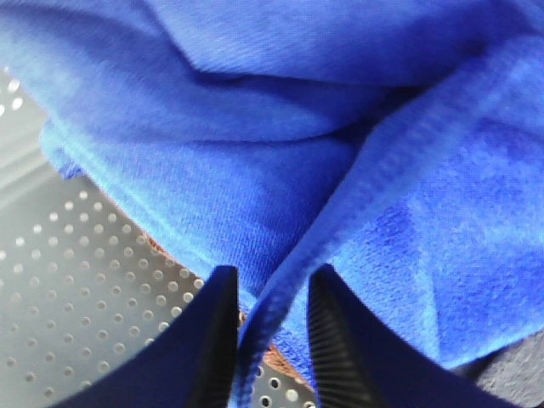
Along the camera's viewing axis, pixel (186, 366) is 7 centimetres out.
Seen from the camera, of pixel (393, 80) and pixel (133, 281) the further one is pixel (133, 281).
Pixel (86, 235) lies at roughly 22 centimetres from the camera.
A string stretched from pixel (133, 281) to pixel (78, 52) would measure 13 centimetres.
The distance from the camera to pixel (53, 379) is 18 centimetres.
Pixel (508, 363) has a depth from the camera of 15 centimetres.
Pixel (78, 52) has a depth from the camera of 12 centimetres.
